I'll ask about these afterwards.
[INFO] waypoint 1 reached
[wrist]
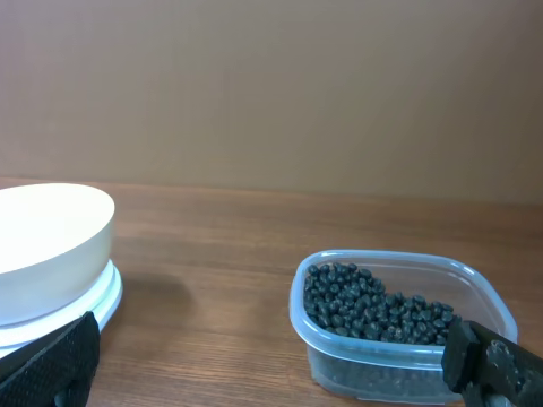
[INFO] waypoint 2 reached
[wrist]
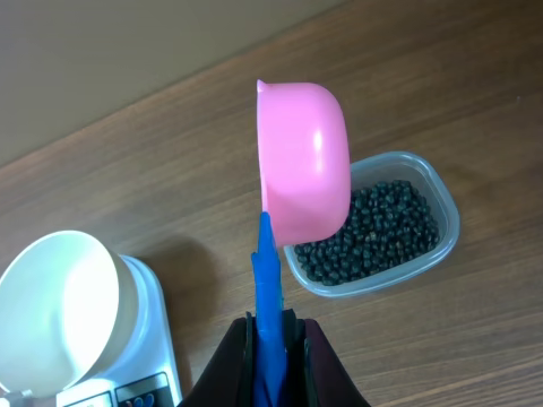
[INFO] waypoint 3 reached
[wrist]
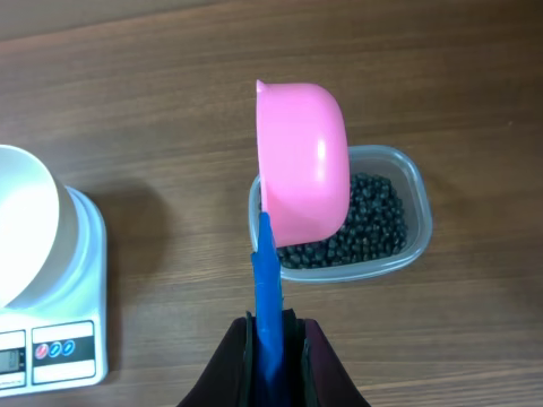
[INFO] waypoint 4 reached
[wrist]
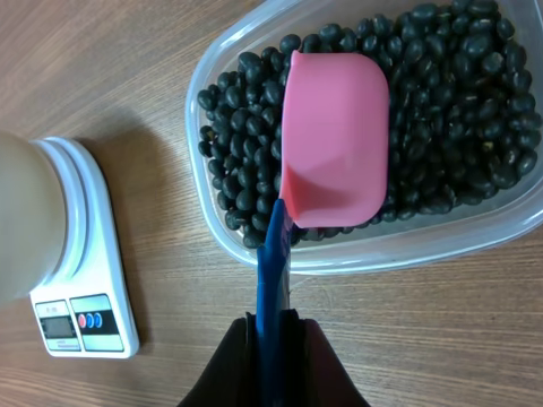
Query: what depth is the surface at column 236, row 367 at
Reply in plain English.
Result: The surface at column 236, row 367 has a depth from the camera of 2.7 in.
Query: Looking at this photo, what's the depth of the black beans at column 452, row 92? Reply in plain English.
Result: From the lens, the black beans at column 452, row 92 are about 6.2 in away.
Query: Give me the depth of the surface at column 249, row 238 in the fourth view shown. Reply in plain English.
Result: The depth at the surface at column 249, row 238 in the fourth view shown is 6.7 in.
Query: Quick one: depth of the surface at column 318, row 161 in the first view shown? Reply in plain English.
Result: The camera sees the surface at column 318, row 161 in the first view shown at a depth of 24.0 in.
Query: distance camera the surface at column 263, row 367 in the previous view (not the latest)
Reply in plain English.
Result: From where the picture was taken, the surface at column 263, row 367 in the previous view (not the latest) is about 3.0 in away.
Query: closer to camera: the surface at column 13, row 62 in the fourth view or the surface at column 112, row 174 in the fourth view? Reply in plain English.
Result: Depth-wise, of the surface at column 13, row 62 in the fourth view and the surface at column 112, row 174 in the fourth view, the nearer is the surface at column 112, row 174 in the fourth view.
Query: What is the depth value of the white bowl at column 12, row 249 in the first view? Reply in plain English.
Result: Measured from the camera, the white bowl at column 12, row 249 in the first view is 14.7 in away.
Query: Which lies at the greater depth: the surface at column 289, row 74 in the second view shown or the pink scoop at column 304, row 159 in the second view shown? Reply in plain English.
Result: Measured from the camera, the farther of the surface at column 289, row 74 in the second view shown and the pink scoop at column 304, row 159 in the second view shown is the surface at column 289, row 74 in the second view shown.
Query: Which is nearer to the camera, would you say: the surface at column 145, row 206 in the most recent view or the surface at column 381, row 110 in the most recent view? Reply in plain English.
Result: Of the surface at column 145, row 206 in the most recent view and the surface at column 381, row 110 in the most recent view, the one in front from the camera's view is the surface at column 381, row 110 in the most recent view.
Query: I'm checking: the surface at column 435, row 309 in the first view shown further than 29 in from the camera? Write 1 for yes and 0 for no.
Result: 0
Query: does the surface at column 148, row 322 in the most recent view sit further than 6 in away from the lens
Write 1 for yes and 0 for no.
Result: 1
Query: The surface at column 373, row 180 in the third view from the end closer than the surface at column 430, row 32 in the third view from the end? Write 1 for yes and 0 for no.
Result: 1
